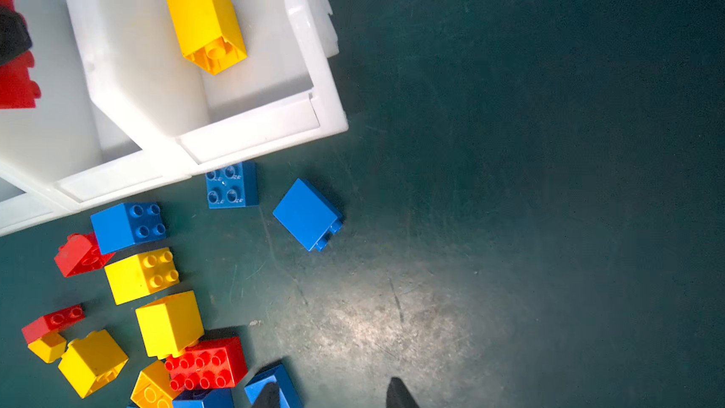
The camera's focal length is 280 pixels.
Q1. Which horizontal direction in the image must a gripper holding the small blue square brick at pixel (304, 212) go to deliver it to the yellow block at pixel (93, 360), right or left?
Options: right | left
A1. left

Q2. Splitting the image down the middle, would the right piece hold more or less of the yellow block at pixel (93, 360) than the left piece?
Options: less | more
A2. less

